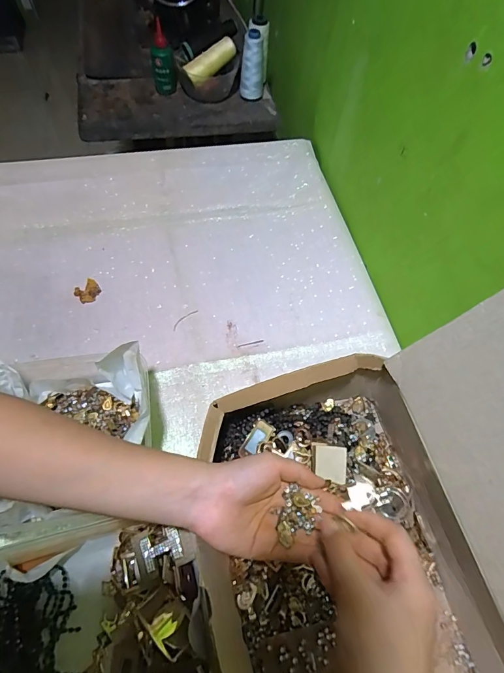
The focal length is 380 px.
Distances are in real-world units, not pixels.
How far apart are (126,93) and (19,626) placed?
0.86 m

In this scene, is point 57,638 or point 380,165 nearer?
point 57,638

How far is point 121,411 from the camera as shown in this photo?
427 millimetres

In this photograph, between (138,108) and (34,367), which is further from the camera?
(138,108)

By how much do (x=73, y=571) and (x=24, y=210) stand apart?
1.697 ft

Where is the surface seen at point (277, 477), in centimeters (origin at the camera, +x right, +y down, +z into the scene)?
(2.1, 11.6, 31.4)

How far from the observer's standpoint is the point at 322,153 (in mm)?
675

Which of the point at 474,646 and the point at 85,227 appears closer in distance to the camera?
the point at 474,646

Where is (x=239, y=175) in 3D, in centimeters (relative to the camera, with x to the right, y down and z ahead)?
(-2.2, -27.5, 65.1)

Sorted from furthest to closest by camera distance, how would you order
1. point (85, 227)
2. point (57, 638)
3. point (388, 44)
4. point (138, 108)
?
1. point (138, 108)
2. point (85, 227)
3. point (388, 44)
4. point (57, 638)

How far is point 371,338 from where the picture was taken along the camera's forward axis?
51.7 centimetres

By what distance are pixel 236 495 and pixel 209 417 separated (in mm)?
83

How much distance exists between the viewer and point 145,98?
0.76m

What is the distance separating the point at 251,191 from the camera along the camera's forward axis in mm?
642

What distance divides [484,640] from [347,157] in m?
0.61

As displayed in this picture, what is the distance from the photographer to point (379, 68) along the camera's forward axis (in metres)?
0.48

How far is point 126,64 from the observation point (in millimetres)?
805

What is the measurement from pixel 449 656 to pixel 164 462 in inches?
12.96

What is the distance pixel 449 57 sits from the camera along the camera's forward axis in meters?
0.37

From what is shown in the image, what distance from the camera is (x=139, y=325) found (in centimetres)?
51.8

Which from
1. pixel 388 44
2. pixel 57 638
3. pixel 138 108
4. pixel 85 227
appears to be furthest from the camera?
pixel 138 108

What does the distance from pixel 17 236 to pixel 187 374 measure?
0.35 metres

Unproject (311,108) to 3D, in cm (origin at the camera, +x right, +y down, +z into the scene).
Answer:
(10.8, -41.0, 68.6)
